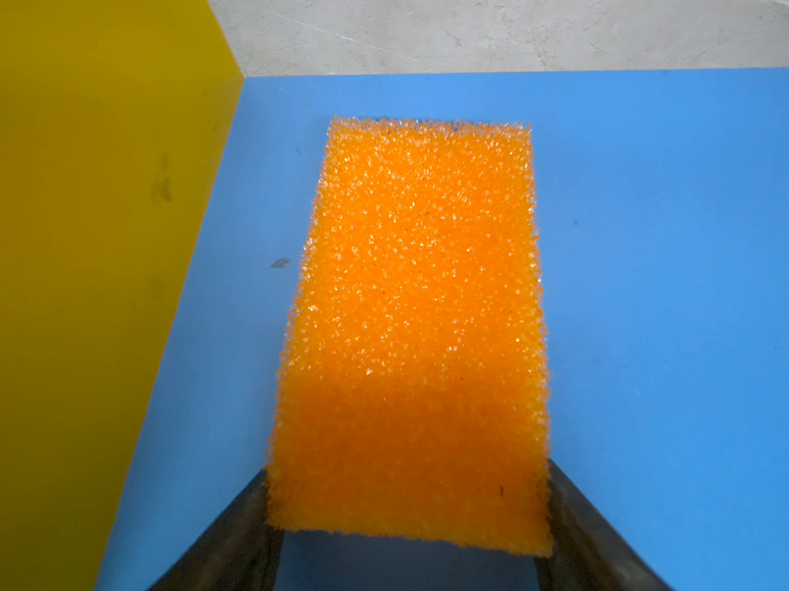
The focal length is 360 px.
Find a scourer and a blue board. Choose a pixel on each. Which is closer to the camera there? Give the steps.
Scourer: at (412, 434), depth ≈ 8.4 cm
Blue board: at (730, 189), depth ≈ 13.1 cm
Compare the depths: 8.4 < 13.1
Closer: scourer
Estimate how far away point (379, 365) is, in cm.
9.0
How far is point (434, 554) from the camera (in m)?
0.092
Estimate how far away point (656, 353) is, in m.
0.109
